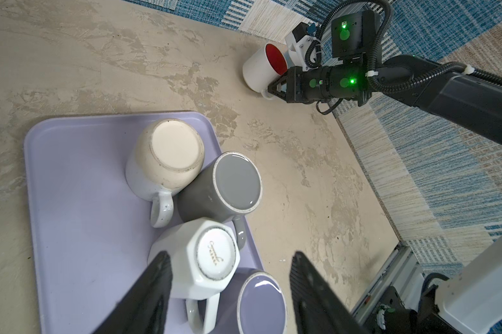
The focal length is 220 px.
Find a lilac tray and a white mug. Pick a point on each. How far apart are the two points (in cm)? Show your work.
Lilac tray: pixel (94, 233), depth ~ 26.3 cm
White mug: pixel (167, 157), depth ~ 25.4 cm
Gap across the image ~ 12.6 cm
Depth gap = 26.3 - 25.4 = 0.9 cm
Total distance = sqrt(gap across the image**2 + depth gap**2) = sqrt(12.6**2 + 0.9**2) = 12.6 cm
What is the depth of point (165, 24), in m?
0.493
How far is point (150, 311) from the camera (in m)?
0.068
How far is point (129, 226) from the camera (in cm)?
28.6
